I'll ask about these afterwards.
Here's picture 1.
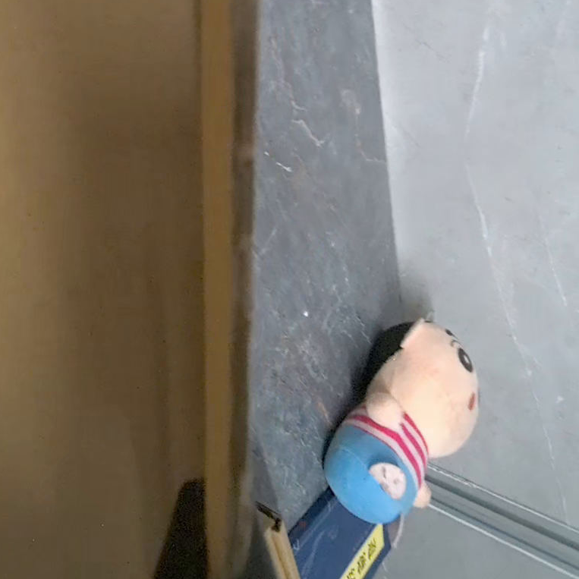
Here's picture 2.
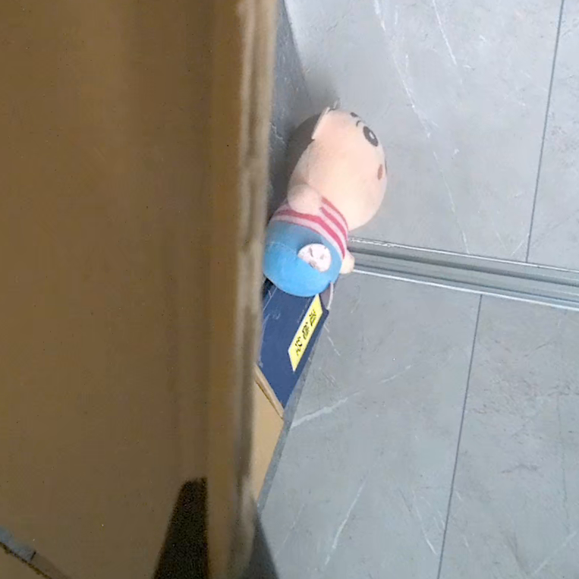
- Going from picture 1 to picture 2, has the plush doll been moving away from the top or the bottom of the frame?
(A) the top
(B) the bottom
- (B)
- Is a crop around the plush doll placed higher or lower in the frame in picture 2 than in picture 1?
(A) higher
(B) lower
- (A)
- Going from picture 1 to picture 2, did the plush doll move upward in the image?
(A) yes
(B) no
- (A)
